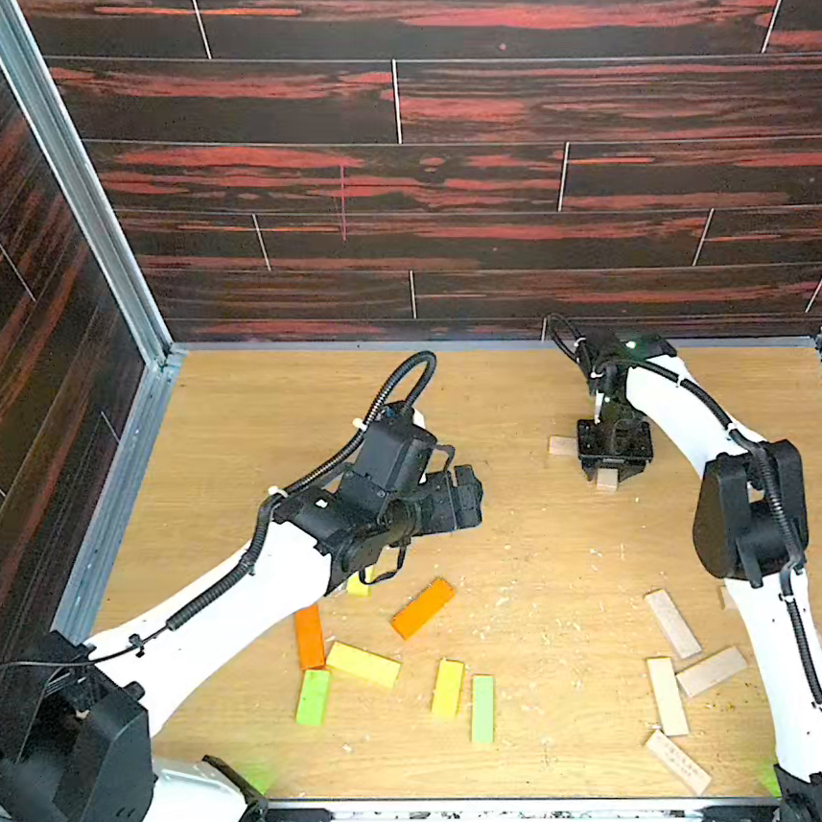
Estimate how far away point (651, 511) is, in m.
1.00
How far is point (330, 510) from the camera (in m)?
0.60
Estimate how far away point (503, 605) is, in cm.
92.5
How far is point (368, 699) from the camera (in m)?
0.85
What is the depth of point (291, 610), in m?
0.55
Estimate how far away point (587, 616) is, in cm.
92.1
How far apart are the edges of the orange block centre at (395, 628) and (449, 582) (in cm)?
9.1
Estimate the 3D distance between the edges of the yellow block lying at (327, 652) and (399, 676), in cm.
9.4
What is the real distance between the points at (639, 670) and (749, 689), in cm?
13.3
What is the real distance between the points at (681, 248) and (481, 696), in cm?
72.1
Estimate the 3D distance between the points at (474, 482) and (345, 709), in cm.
32.8
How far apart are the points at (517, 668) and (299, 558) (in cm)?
43.4
